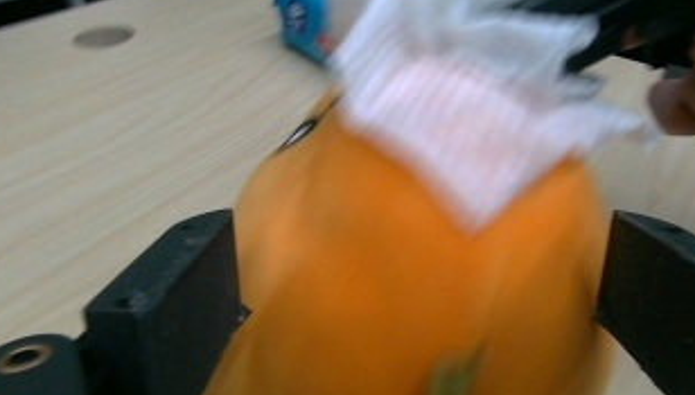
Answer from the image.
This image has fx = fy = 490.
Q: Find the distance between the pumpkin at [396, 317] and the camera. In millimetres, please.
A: around 99mm
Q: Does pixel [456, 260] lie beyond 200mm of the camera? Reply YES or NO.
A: NO
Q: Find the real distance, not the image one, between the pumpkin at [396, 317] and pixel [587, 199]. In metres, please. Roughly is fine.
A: around 0.05m
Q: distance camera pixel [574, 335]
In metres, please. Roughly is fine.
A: around 0.09m
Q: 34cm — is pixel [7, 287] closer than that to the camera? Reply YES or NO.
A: YES
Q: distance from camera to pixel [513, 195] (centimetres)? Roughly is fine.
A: around 11cm
